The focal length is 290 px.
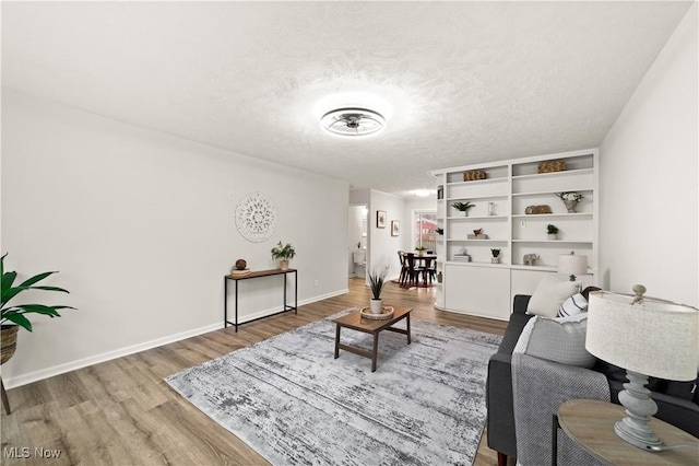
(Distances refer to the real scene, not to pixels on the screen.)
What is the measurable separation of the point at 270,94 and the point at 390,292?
16.4 feet

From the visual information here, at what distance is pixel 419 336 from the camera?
3682 mm

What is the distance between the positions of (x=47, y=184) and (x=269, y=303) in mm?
2927

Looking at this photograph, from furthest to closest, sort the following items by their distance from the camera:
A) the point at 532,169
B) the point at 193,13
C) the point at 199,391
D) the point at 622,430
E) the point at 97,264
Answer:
the point at 532,169 > the point at 97,264 > the point at 199,391 > the point at 193,13 > the point at 622,430

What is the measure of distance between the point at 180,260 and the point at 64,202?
47.2 inches

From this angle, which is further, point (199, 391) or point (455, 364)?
point (455, 364)

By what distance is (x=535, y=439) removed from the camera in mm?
1405

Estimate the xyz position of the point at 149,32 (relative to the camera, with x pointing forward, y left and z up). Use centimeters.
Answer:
(165, 114, 114)

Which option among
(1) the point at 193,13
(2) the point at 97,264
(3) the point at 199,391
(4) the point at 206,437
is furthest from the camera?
(2) the point at 97,264

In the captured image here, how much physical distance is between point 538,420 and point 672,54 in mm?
2167

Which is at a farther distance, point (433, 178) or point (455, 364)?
point (433, 178)

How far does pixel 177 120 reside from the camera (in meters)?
2.97

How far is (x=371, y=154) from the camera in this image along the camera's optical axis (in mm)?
4160

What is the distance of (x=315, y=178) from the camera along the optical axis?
5.53m

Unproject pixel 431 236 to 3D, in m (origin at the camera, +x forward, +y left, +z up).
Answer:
(9.41, -2.68, -0.12)

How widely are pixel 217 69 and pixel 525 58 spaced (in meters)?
2.07

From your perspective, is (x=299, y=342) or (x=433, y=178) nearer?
(x=299, y=342)

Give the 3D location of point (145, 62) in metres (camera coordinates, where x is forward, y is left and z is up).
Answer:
(1.96, 1.38, 1.15)

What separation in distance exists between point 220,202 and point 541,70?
3.72 metres

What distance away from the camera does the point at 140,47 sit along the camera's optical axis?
1.79m

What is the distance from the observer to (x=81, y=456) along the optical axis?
169cm

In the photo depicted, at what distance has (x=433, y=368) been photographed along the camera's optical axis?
2.82m

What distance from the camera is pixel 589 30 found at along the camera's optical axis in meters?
1.60
